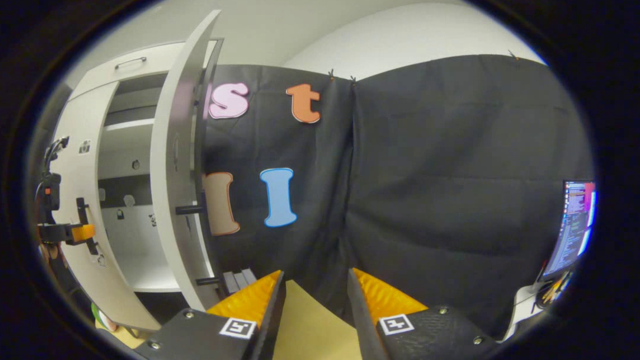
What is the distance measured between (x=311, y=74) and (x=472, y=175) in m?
0.596

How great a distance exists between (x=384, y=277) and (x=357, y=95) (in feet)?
2.210

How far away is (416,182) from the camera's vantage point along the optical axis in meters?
0.420

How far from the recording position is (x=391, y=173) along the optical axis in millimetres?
478

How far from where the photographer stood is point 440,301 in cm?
30.0

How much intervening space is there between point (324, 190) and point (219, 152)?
303 mm

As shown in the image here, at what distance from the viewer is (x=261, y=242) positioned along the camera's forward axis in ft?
1.436

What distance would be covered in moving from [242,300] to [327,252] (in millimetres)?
494

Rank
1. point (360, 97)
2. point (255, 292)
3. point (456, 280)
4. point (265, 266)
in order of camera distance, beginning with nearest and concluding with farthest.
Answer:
point (255, 292) → point (456, 280) → point (265, 266) → point (360, 97)

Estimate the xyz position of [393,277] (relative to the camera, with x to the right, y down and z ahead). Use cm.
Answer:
(20.6, 29.8, 42.8)

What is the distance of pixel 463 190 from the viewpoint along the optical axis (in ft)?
1.064

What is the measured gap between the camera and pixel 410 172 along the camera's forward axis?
437 mm

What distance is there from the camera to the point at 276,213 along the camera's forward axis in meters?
0.466

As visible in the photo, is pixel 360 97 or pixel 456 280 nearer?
pixel 456 280

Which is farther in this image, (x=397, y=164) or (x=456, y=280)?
(x=397, y=164)

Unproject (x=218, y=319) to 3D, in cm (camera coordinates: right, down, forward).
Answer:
(-4.7, 7.2, 5.4)

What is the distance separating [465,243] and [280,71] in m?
0.750

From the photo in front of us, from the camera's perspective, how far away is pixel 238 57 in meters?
1.116

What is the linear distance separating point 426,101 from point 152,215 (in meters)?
0.698

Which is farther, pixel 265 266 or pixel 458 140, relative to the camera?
pixel 265 266

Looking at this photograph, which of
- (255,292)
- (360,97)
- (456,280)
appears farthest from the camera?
(360,97)

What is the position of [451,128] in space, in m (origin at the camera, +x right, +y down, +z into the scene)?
(0.312, -0.144, 0.356)

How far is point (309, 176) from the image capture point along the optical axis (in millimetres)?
518
